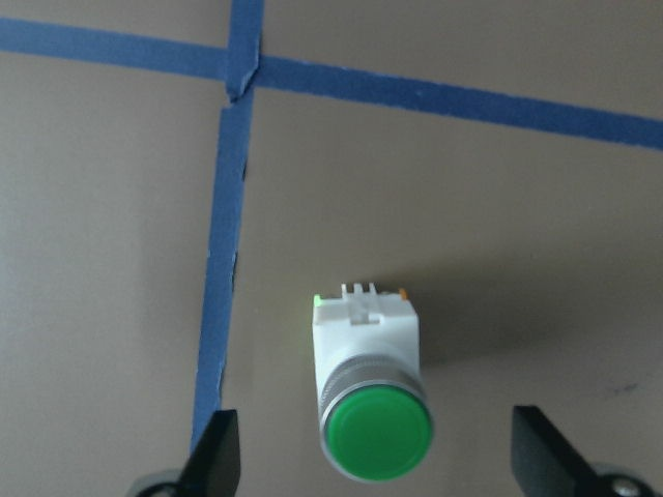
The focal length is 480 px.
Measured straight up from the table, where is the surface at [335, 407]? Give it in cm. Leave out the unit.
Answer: 6.0
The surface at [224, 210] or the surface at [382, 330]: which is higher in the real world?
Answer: surface at [382, 330]
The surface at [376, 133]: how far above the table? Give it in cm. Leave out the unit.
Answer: 0.0
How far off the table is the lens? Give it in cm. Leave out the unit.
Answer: 16.1
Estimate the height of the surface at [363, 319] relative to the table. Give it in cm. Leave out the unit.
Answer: 3.1
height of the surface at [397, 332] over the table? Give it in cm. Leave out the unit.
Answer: 3.5
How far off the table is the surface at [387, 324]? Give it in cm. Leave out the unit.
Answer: 3.4
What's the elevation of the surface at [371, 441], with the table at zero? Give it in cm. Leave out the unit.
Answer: 6.1
